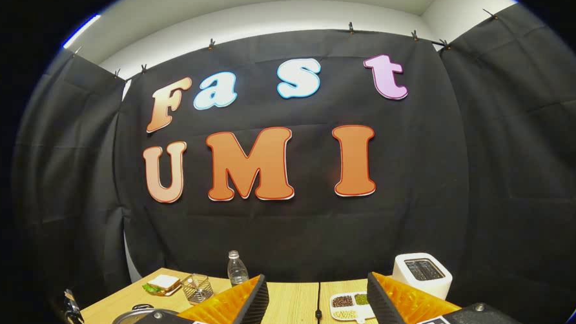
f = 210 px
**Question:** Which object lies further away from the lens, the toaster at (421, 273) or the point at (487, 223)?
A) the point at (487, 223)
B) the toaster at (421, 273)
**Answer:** A

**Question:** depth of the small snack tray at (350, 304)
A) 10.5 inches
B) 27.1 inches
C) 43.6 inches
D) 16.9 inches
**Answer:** D

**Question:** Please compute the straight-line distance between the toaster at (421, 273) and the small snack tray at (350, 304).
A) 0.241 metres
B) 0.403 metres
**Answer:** A

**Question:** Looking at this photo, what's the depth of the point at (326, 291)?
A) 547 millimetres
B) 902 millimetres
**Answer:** A

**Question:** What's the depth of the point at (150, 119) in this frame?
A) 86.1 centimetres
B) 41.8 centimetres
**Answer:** A

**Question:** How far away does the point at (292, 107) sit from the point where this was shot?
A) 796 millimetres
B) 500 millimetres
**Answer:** A

